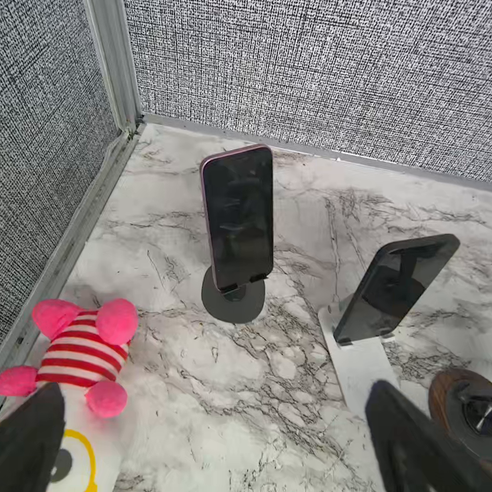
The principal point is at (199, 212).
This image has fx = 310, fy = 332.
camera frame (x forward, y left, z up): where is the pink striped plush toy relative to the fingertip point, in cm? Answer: 20.0, 12.2, -6.9
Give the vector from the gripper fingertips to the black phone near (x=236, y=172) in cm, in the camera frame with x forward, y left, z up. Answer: 19.1, -2.1, 9.4
